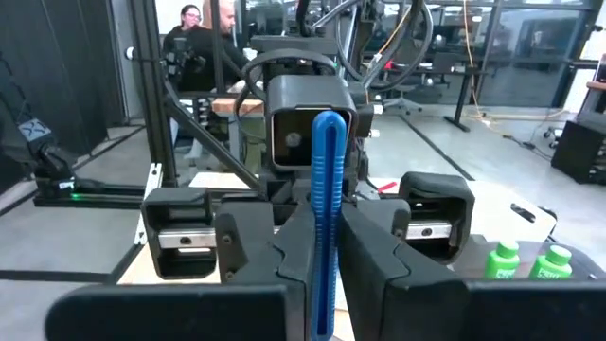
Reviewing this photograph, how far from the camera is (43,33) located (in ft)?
7.780

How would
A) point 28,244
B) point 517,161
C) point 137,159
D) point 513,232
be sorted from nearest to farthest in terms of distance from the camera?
point 513,232
point 28,244
point 137,159
point 517,161

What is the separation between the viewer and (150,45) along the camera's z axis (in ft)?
1.669

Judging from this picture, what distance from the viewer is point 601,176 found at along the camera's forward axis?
2.765m

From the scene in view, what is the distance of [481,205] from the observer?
1.985ft

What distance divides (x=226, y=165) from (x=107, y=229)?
1774 millimetres

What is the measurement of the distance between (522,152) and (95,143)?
15.237 feet

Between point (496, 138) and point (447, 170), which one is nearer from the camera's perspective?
point (447, 170)

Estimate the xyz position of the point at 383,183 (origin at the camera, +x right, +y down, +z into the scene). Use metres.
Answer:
(0.198, 0.036, 0.737)

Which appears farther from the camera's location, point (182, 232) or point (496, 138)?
point (496, 138)

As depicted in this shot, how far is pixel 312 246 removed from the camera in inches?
3.01

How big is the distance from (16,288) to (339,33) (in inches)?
77.00

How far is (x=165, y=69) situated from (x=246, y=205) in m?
0.484

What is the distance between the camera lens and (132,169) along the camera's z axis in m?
2.686

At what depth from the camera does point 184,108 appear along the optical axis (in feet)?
1.887

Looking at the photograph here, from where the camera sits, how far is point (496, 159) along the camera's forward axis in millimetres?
3275

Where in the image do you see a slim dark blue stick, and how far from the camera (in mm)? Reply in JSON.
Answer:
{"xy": [329, 161], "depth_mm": 95}

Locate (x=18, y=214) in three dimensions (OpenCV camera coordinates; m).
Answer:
(-1.901, 0.314, 2.051)
